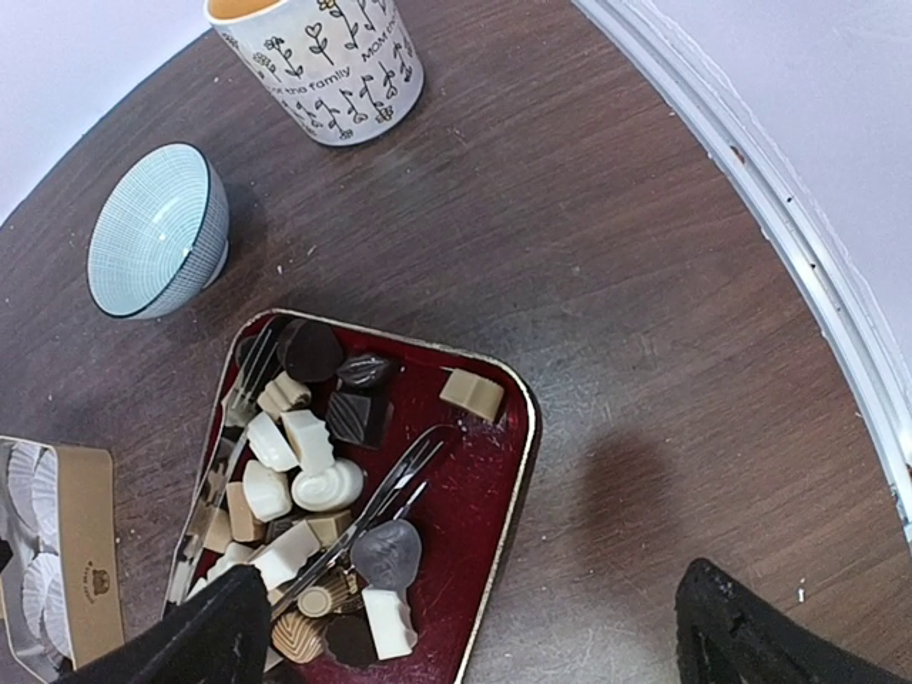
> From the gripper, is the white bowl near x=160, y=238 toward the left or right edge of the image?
left
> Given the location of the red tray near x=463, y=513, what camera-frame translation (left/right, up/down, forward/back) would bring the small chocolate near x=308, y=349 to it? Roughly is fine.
right 3 inches, down 3 inches, back 1 inch
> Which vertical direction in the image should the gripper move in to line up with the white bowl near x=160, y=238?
up
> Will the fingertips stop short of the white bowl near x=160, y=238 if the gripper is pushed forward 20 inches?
nope
